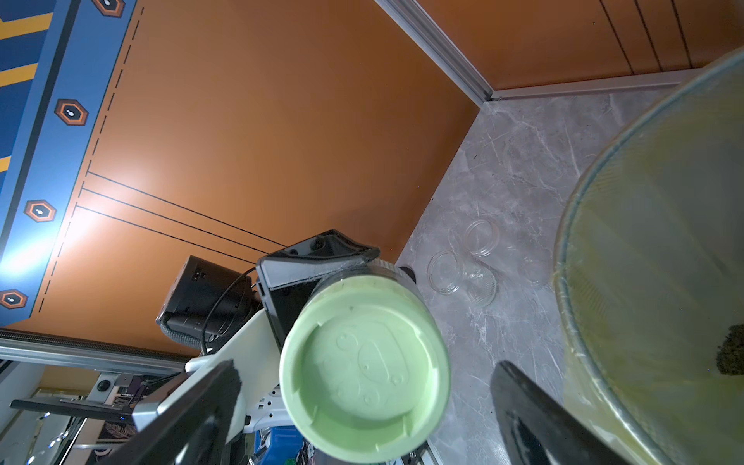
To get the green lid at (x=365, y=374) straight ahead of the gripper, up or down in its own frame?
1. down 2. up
1.
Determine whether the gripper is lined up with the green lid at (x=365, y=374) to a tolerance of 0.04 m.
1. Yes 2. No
1.
